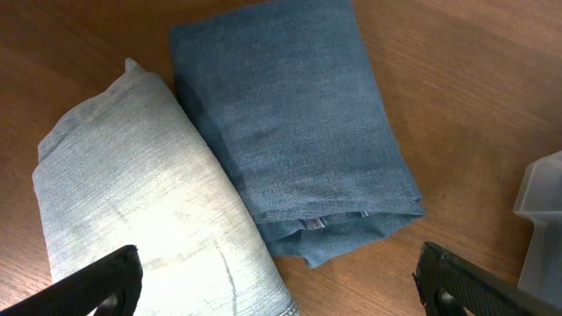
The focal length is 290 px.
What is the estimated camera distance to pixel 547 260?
0.243m

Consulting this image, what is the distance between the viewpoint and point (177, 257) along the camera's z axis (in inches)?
8.30

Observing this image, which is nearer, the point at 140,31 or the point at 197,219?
the point at 197,219

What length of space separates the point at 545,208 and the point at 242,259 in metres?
0.267

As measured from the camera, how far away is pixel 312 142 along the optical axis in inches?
9.34

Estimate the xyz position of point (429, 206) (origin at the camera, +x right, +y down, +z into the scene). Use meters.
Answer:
(0.148, 0.048, 0.285)

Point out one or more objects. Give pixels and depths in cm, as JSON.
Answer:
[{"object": "container", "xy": [540, 219], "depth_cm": 26.1}]

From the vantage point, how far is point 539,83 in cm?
32.1

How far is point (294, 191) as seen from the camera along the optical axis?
0.227m

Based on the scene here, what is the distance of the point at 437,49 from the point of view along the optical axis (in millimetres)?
329

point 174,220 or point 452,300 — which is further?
point 174,220

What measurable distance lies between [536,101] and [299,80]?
0.278m

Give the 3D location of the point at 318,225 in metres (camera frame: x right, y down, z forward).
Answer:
(0.031, 0.057, 0.247)

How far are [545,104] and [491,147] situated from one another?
87 millimetres

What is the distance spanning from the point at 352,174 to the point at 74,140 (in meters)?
0.230

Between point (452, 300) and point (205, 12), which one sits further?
point (205, 12)

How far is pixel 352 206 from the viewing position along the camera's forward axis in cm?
23.3

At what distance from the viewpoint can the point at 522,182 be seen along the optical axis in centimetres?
29.2
